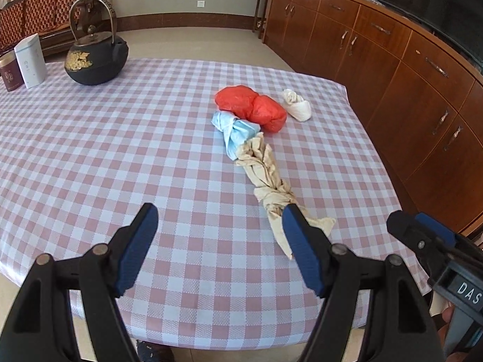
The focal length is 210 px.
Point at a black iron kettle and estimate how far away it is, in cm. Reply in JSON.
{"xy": [97, 57], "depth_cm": 33.1}
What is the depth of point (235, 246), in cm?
19.8
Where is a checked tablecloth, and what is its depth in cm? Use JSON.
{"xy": [84, 158], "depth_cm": 25.5}
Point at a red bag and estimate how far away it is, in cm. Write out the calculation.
Location: (248, 108)
Edges: (219, 91), (285, 123)
Apparent size = √((285 - 219)² + (123 - 91)²) = 73 px
Actual size ≈ 10.5 cm
Depth = focal length · actual size / apparent size = 210 · 10.5 / 73 = 30.2 cm
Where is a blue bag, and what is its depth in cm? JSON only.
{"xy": [234, 130], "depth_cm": 27.7}
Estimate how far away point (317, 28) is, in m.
1.192
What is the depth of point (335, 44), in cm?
106.6
